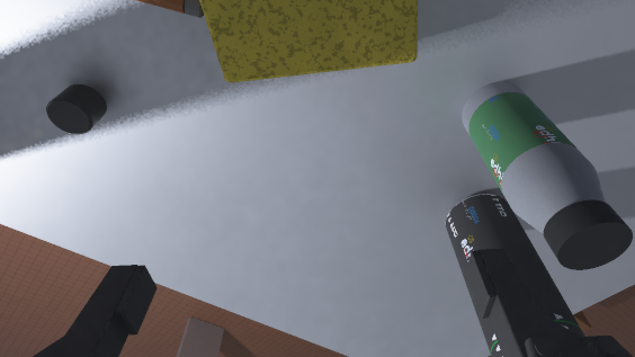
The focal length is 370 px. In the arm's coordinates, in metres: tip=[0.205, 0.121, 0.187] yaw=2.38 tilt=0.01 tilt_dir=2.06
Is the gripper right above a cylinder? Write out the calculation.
Cylinder: pixel (77, 109)
Going straight down, the gripper lands at: (317, 83)
Error right in the image ≈ -0.135 m
Error up in the image ≈ 0.000 m
Image right, in the arm's axes = (cos(yaw), sin(yaw)) = (cos(2.38), sin(2.38)) = (-0.724, 0.690)
Image up, in the arm's axes = (-sin(yaw), cos(yaw)) = (-0.690, -0.724)
Move = error right * image right + error up * image up = -0.135 * (-0.724, 0.690) + 0.000 * (-0.690, -0.724) = (0.098, -0.093) m
Target = tip + move = (0.205, 0.121) + (0.098, -0.093) = (0.303, 0.028) m
Length of the move = sqrt(0.098^2 + (-0.093)^2) = 0.135 m
Lined up (within 0.02 m)? 0.135 >= 0.02, so no
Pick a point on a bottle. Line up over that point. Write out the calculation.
Bottle: pixel (545, 177)
Going straight down, the gripper lands at: (317, 83)
Error right in the image ≈ 0.105 m
Error up in the image ≈ -0.010 m
Image right, in the arm's axes = (cos(yaw), sin(yaw)) = (cos(2.38), sin(2.38)) = (-0.724, 0.690)
Image up, in the arm's axes = (-sin(yaw), cos(yaw)) = (-0.690, -0.724)
Move = error right * image right + error up * image up = 0.105 * (-0.724, 0.690) + (-0.010) * (-0.690, -0.724) = (-0.069, 0.080) m
Target = tip + move = (0.205, 0.121) + (-0.069, 0.080) = (0.136, 0.201) m
Length of the move = sqrt((-0.069)^2 + 0.080^2) = 0.106 m
Lined up before the move (within 0.02 m)? 0.106 >= 0.02, so no
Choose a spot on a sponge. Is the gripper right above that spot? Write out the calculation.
Sponge: pixel (307, 15)
Going straight down, the gripper lands at: (317, 83)
Error right in the image ≈ 0.000 m
Error up in the image ≈ 0.048 m
Image right, in the arm's axes = (cos(yaw), sin(yaw)) = (cos(2.38), sin(2.38)) = (-0.724, 0.690)
Image up, in the arm's axes = (-sin(yaw), cos(yaw)) = (-0.690, -0.724)
Move = error right * image right + error up * image up = 0.000 * (-0.724, 0.690) + 0.048 * (-0.690, -0.724) = (-0.033, -0.035) m
Target = tip + move = (0.205, 0.121) + (-0.033, -0.035) = (0.172, 0.086) m
Length of the move = sqrt((-0.033)^2 + (-0.035)^2) = 0.048 m
Lined up (within 0.02 m)? 0.048 >= 0.02, so no
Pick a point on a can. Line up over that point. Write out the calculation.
Can: pixel (506, 232)
Going straight down, the gripper lands at: (317, 83)
Error right in the image ≈ 0.124 m
Error up in the image ≈ -0.096 m
Image right, in the arm's axes = (cos(yaw), sin(yaw)) = (cos(2.38), sin(2.38)) = (-0.724, 0.690)
Image up, in the arm's axes = (-sin(yaw), cos(yaw)) = (-0.690, -0.724)
Move = error right * image right + error up * image up = 0.124 * (-0.724, 0.690) + (-0.096) * (-0.690, -0.724) = (-0.024, 0.155) m
Target = tip + move = (0.205, 0.121) + (-0.024, 0.155) = (0.181, 0.276) m
Length of the move = sqrt((-0.024)^2 + 0.155^2) = 0.157 m
Lined up before the move (within 0.02 m)? 0.157 >= 0.02, so no
